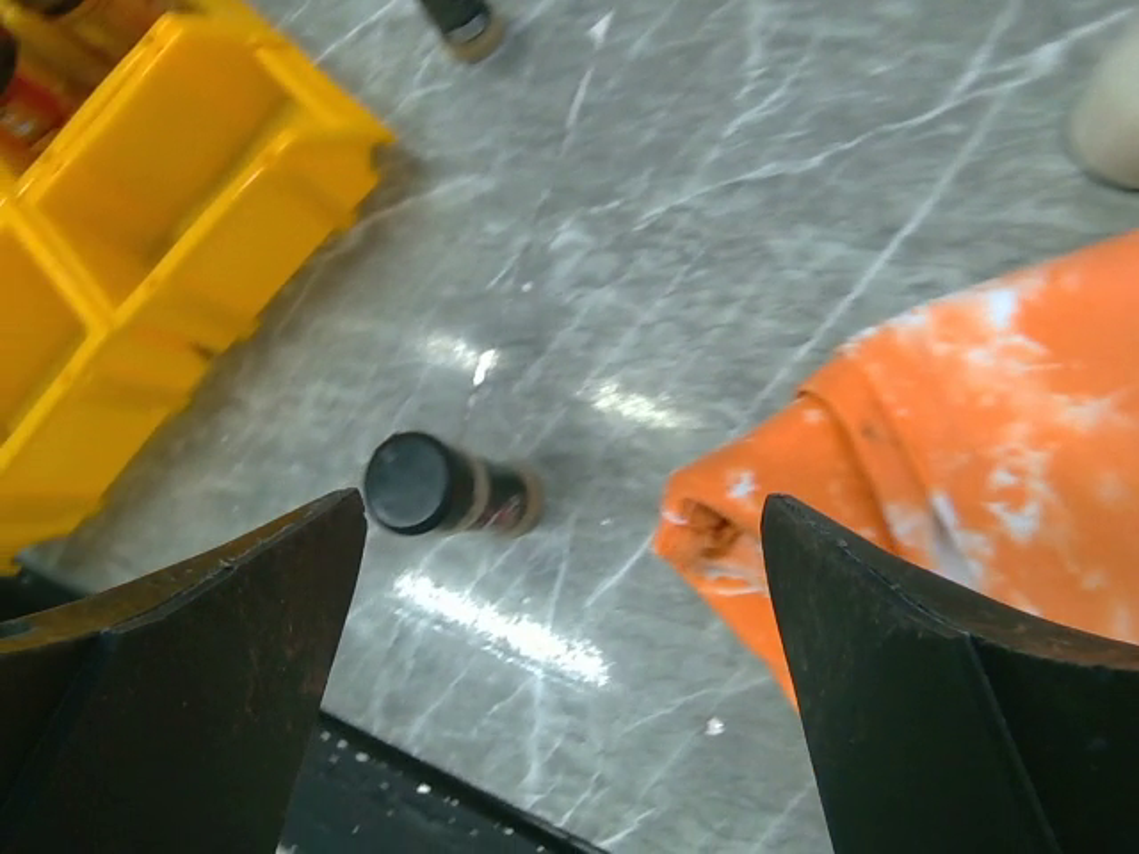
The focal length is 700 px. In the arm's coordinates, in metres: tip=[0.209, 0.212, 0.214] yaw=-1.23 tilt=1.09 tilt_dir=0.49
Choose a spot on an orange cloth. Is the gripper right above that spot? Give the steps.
Orange cloth: at (967, 435)
Going straight down, the gripper lands at: (677, 534)
Error right in the picture ≈ 0.118 m
Error up in the picture ≈ 0.039 m
Picture right, in the arm's axes = (cos(yaw), sin(yaw)) = (cos(-1.23), sin(-1.23)) = (0.334, -0.942)
Picture up, in the arm's axes = (-sin(yaw), cos(yaw)) = (0.942, 0.334)
Move = error right × picture right + error up × picture up = 0.118 × (0.334, -0.942) + 0.039 × (0.942, 0.334) = (0.076, -0.098) m
Target = tip + move = (0.209, 0.212) + (0.076, -0.098) = (0.285, 0.114) m
Distance to move = √(0.076² + (-0.098)²) = 0.124 m
Lined up (within 0.02 m)? 0.124 ≥ 0.02, so no
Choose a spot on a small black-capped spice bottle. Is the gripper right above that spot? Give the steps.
Small black-capped spice bottle: at (424, 488)
Going straight down, the gripper lands at: (677, 534)
Error right in the picture ≈ -0.088 m
Error up in the picture ≈ 0.016 m
Picture right, in the arm's axes = (cos(yaw), sin(yaw)) = (cos(-1.23), sin(-1.23)) = (0.334, -0.942)
Picture up, in the arm's axes = (-sin(yaw), cos(yaw)) = (0.942, 0.334)
Move = error right × picture right + error up × picture up = -0.088 × (0.334, -0.942) + 0.016 × (0.942, 0.334) = (-0.014, 0.088) m
Target = tip + move = (0.209, 0.212) + (-0.014, 0.088) = (0.195, 0.300) m
Distance to move = √((-0.014)² + 0.088²) = 0.089 m
Lined up (within 0.02 m)? 0.089 ≥ 0.02, so no
